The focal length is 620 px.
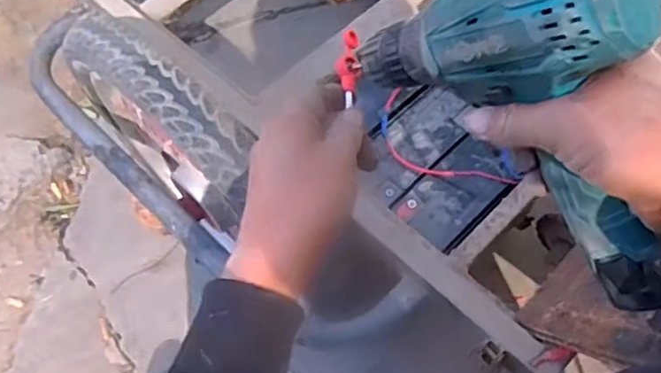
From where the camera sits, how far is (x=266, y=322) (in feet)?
1.075

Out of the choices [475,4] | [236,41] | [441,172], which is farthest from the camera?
[236,41]

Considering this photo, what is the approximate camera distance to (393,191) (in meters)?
0.660

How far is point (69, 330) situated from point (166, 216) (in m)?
0.386

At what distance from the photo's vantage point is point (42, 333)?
915 mm

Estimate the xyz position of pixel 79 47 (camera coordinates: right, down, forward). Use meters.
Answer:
(-0.236, -0.131, 0.604)

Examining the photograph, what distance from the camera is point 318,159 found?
14.60 inches

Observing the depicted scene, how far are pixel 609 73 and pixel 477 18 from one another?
0.223ft

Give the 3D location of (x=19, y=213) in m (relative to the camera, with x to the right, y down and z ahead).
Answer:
(-0.506, 0.045, 1.051)

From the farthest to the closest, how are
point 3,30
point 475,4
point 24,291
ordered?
1. point 3,30
2. point 24,291
3. point 475,4

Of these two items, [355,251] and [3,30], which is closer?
[355,251]

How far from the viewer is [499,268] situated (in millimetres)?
859

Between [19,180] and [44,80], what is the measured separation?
383 millimetres

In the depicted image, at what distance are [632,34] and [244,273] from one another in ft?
0.698

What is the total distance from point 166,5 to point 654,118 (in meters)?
0.681

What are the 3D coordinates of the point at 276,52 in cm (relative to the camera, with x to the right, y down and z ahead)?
(-9.5, -23.9, 112.4)

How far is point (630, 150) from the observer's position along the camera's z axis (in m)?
0.260

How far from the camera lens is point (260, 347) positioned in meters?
0.326

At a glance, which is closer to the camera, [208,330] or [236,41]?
[208,330]

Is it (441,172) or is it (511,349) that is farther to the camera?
(441,172)

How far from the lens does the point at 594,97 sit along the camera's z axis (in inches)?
11.03

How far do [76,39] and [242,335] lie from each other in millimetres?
415

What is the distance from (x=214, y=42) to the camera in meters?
1.147
